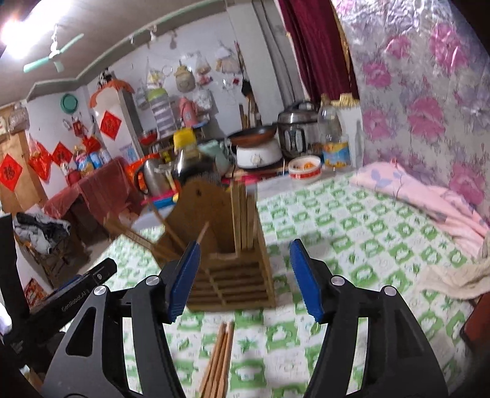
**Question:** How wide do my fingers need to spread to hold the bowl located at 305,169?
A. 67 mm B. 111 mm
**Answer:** B

